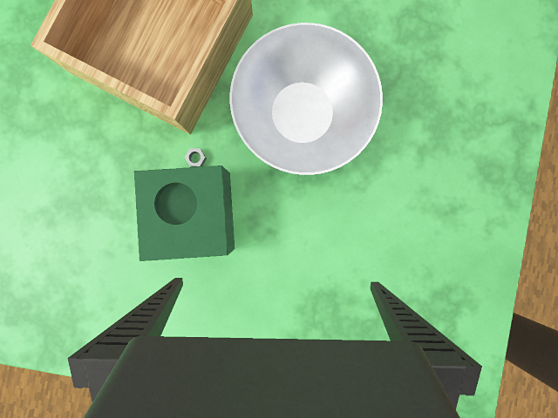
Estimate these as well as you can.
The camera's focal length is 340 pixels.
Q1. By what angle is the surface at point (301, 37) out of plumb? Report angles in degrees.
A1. 31

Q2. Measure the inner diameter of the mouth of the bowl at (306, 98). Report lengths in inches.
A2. 4.8

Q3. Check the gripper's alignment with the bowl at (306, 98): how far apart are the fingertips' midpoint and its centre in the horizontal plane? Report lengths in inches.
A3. 5.2

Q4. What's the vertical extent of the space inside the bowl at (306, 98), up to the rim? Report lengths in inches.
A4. 1.5

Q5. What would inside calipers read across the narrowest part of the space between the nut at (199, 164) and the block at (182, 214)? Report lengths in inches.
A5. 0.3

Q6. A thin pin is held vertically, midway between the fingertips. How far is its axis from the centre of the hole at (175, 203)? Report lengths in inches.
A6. 3.5

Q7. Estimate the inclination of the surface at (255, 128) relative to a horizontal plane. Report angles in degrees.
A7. 47

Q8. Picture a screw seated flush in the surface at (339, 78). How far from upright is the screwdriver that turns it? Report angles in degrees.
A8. 43

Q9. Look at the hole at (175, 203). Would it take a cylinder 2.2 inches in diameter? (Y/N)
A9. N

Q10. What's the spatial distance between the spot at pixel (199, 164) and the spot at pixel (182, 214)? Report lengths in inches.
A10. 2.2

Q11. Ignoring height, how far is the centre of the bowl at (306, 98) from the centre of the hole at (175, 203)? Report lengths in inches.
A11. 5.3

